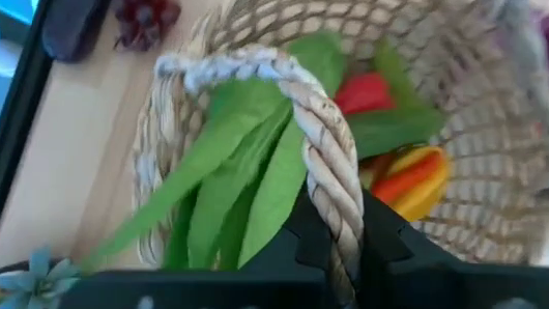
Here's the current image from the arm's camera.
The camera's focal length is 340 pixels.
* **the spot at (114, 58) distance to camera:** 0.353 m
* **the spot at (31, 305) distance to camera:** 0.280 m
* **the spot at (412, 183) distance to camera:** 0.289 m
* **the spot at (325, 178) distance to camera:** 0.079 m
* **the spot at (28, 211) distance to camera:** 0.351 m
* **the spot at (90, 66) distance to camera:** 0.351 m
